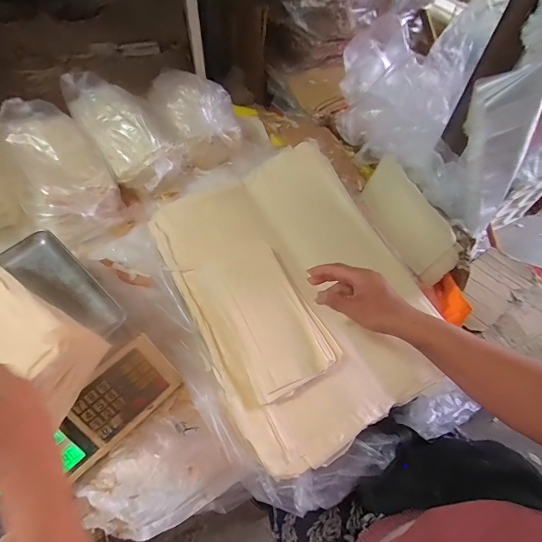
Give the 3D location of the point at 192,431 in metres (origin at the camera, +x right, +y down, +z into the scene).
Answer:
(-0.110, 0.224, 0.448)

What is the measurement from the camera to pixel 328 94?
0.925m

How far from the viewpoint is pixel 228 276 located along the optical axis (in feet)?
1.796

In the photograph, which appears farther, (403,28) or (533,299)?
(533,299)

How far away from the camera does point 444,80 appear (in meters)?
0.620

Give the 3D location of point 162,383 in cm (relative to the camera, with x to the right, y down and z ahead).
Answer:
(-15.7, 16.3, 46.5)

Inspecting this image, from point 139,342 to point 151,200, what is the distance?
36.0 centimetres

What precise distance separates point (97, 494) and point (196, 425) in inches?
5.89

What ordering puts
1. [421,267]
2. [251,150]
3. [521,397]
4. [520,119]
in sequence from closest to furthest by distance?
[521,397] → [520,119] → [421,267] → [251,150]

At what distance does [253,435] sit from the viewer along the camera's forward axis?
0.436 m

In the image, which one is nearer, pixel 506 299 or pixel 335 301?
pixel 335 301

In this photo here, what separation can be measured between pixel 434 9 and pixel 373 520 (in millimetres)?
1296

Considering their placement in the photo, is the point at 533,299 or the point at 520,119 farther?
the point at 533,299

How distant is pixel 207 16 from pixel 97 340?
47.13 inches

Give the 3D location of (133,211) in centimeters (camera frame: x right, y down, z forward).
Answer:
(-28.7, -12.2, 68.7)

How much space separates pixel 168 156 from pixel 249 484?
60.0 cm

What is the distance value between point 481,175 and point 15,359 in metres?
0.653

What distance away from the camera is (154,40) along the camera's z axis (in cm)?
114.1

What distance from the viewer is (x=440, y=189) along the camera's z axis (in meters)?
0.631

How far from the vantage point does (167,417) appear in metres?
0.454

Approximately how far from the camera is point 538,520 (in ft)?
0.887

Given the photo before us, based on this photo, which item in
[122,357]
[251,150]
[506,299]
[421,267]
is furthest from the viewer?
[506,299]

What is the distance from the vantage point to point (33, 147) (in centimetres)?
63.3
